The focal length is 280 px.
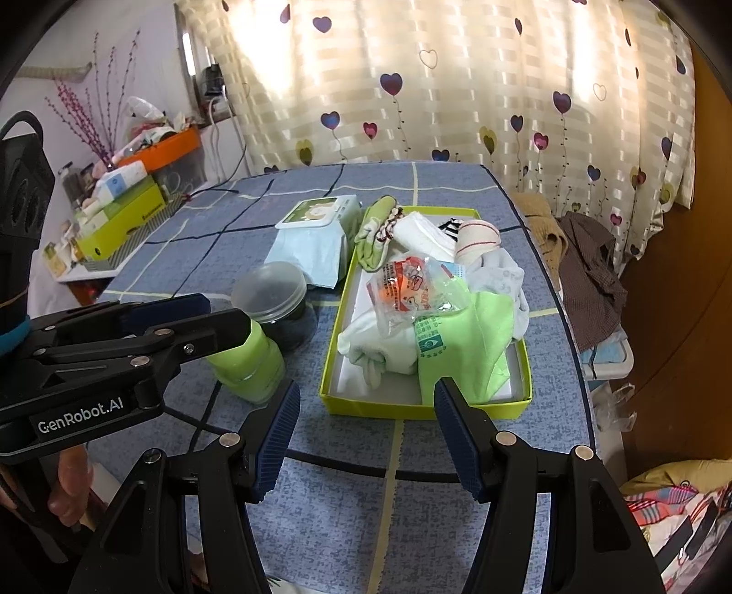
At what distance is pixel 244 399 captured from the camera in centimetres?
22.9

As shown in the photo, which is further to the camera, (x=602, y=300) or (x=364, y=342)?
(x=602, y=300)

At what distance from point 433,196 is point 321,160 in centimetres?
34.8

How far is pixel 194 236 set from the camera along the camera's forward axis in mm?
470

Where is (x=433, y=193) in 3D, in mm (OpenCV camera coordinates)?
(123, -210, 464)

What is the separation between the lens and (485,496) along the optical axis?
6.1cm

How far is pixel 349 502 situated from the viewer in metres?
0.161

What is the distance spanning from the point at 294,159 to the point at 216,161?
1.133 ft

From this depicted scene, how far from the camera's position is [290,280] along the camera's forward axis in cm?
24.2

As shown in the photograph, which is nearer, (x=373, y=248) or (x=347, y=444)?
(x=347, y=444)

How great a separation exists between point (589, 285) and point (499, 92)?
1.726ft

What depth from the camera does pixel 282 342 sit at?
0.244 metres

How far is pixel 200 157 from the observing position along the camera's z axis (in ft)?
2.420

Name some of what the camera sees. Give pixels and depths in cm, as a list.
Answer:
- lime-green tray (426, 411): 18.7 cm
- crinkly plastic packet (412, 288): 21.2 cm
- light green cloth (467, 338): 20.1 cm

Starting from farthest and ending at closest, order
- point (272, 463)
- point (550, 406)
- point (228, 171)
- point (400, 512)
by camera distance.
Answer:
point (228, 171) → point (550, 406) → point (400, 512) → point (272, 463)

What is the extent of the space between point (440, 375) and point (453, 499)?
0.306 feet

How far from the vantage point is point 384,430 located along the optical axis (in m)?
0.197

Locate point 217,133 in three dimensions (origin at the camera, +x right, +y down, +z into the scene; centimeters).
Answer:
(-47.7, -57.3, 68.4)
